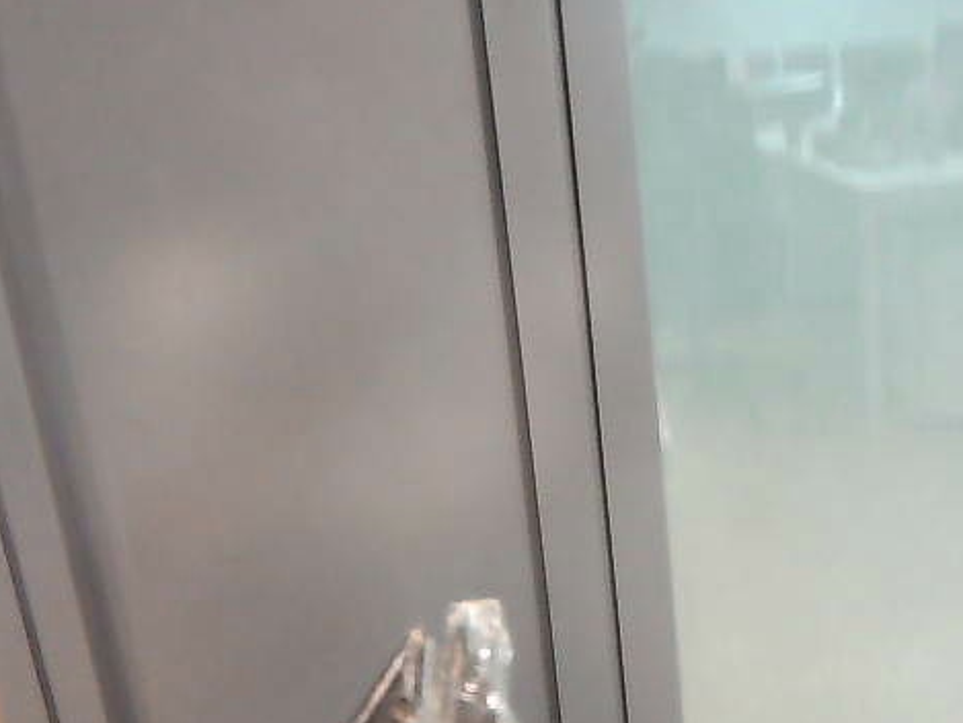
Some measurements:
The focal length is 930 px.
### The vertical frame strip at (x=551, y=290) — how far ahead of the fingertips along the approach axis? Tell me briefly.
24.0 cm in the pointing direction.

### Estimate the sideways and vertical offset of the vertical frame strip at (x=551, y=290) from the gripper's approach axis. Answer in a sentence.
It's 1.2 cm to the right and 10.6 cm down in the gripper's frame.

